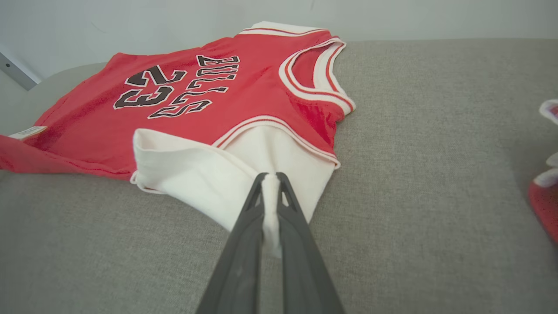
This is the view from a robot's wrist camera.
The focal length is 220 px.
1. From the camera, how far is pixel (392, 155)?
15.4 centimeters
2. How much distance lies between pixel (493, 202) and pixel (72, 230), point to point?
31.1 centimeters
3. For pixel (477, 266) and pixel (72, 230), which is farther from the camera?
pixel (72, 230)
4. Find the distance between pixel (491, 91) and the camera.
17.6 centimeters
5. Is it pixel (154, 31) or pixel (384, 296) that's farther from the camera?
pixel (154, 31)
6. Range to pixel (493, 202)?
12.5 centimeters
